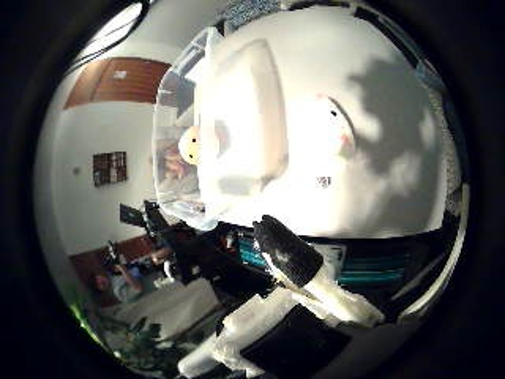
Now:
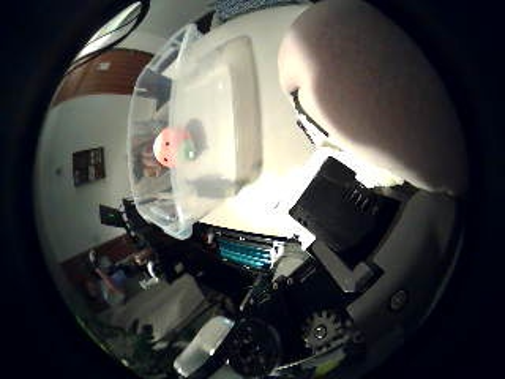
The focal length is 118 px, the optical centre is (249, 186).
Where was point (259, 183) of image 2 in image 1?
[284, 183]
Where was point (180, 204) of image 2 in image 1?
[205, 199]
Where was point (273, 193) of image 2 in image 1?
[299, 192]
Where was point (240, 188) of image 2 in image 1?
[265, 185]
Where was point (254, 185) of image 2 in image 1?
[280, 181]
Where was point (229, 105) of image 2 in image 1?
[252, 106]
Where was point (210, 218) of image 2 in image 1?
[234, 217]
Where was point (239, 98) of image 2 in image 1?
[260, 100]
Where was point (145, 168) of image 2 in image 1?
[168, 171]
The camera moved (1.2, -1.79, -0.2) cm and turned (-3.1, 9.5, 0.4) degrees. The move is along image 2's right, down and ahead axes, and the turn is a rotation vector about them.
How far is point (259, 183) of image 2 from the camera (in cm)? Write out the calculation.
Same point in image 1: (284, 183)
Lens distortion: small
Without the rotation = (284, 183) rotated by (3.1, -9.5, -0.4) degrees = (264, 177)
Parallax in y = 177 − 183 = -6 px, too small to triangulate
Depth by eye ≈ 28.5 cm
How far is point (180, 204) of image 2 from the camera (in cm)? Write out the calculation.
Same point in image 1: (205, 199)
Lens distortion: too large to triangulate
Depth by eye ≈ 14.6 cm
